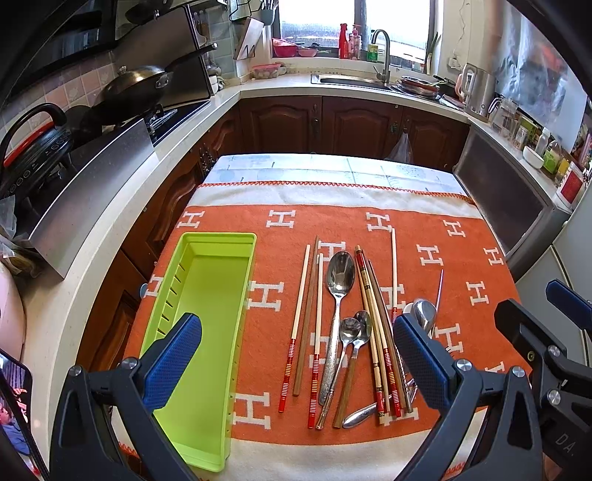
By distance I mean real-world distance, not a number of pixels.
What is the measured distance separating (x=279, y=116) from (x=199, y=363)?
0.963 m

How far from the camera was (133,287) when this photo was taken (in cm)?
34.3

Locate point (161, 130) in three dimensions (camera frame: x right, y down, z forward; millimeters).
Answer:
(-385, -349, 505)

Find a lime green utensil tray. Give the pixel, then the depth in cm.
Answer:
(207, 296), 30.1 cm

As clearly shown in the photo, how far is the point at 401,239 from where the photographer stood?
36.3 cm

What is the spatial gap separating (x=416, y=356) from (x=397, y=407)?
0.612ft

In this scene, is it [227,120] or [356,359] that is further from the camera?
[227,120]

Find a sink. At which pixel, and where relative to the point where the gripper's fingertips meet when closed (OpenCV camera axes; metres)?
(352, 79), offset (0.324, -1.006, 0.859)

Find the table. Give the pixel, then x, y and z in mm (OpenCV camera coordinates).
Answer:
(333, 170), at (89, -187, 500)

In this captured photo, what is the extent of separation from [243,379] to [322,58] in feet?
5.099

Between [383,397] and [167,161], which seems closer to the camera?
[383,397]

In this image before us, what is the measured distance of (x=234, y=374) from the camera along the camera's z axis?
0.218 meters

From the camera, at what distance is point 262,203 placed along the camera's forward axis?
0.424 m

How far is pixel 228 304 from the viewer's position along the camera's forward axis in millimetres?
295

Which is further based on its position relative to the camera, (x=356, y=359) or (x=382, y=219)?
(x=382, y=219)

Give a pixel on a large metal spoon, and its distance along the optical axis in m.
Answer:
(339, 281), 0.300 m

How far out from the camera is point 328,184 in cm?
45.7

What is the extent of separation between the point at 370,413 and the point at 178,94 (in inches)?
44.77

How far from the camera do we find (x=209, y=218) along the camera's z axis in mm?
403

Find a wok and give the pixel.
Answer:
(136, 85)

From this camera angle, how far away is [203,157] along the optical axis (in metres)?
0.596

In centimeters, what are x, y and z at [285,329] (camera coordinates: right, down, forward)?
(-1.1, 9.8, 27.5)
